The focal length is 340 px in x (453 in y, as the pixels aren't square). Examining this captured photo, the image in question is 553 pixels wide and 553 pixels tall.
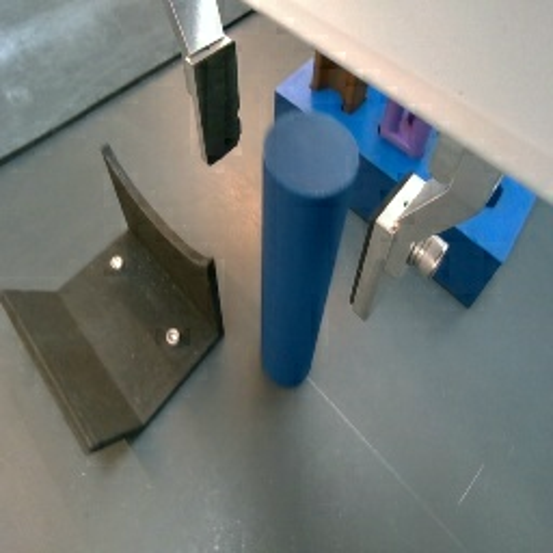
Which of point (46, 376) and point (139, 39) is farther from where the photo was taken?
point (139, 39)

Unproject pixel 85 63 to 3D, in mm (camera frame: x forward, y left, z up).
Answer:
(378, 210, 181)

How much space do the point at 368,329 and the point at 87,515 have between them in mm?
220

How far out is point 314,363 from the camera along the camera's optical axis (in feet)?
0.850

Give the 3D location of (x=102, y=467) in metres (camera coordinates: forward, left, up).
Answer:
(0.223, 0.112, -0.096)

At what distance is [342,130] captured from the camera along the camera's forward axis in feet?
0.474

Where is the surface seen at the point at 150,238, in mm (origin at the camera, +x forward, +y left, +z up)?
(267, 95, 22)

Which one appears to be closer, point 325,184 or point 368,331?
point 325,184

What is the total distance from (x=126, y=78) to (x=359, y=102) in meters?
0.276

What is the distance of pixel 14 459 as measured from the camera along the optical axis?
0.223 metres

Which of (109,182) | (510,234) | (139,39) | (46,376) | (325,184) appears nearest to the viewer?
(325,184)

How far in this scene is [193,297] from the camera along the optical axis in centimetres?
25.8

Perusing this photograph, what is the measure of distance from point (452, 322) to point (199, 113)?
0.237 metres

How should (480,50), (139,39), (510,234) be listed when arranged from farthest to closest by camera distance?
(139,39) → (510,234) → (480,50)

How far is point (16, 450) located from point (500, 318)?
374 mm

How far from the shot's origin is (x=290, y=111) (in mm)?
328

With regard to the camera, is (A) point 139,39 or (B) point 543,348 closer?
(B) point 543,348

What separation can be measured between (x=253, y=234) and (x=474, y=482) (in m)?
0.221

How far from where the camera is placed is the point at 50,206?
0.321 m

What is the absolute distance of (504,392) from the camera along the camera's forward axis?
0.253 m

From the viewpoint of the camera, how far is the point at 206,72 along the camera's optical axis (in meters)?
0.143

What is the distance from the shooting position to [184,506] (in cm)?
21.4

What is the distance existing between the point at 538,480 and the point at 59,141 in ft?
1.578
